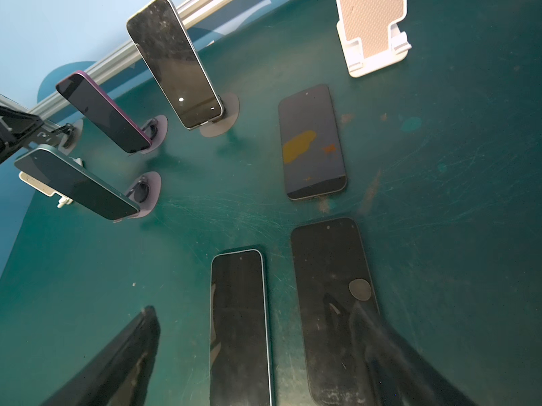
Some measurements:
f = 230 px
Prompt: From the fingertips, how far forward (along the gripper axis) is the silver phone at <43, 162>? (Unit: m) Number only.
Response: 0.199

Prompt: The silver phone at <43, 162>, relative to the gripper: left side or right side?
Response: left

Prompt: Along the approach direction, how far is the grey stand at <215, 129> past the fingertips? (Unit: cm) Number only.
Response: 32.6

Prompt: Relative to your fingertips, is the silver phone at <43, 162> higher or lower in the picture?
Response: higher

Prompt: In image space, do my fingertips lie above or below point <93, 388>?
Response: above

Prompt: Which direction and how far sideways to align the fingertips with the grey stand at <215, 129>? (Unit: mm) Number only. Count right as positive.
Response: -55

